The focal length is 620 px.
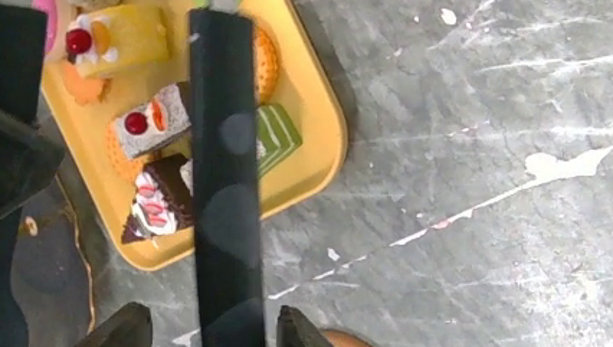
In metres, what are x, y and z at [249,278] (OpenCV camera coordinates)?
(-0.012, 0.022, 0.129)

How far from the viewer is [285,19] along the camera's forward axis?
344 mm

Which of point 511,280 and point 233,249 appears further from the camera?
point 511,280

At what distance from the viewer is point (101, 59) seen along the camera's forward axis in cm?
36.2

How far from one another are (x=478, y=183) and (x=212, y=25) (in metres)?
0.21

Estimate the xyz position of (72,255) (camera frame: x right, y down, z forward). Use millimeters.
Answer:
(-196, 68, 499)

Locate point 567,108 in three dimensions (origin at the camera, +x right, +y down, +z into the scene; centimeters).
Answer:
(10.9, -2.6, 28.0)

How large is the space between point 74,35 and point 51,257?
9.69 inches

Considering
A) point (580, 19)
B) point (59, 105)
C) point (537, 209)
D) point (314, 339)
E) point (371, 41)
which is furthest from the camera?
point (59, 105)

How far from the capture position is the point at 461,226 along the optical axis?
31.7 cm

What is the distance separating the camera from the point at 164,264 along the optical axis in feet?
1.43

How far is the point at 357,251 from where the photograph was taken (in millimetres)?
353

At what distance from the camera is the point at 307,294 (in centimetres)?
38.1

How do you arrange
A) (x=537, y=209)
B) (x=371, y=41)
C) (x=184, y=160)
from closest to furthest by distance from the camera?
(x=537, y=209)
(x=371, y=41)
(x=184, y=160)

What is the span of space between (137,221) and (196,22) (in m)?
0.29

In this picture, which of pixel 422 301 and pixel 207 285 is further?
pixel 422 301

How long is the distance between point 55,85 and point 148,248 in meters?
0.14

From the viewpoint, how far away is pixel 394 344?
35.3cm

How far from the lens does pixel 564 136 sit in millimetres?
284

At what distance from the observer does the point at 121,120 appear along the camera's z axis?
0.38 meters

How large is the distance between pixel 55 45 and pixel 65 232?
0.16m

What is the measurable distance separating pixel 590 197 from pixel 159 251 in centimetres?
28.4
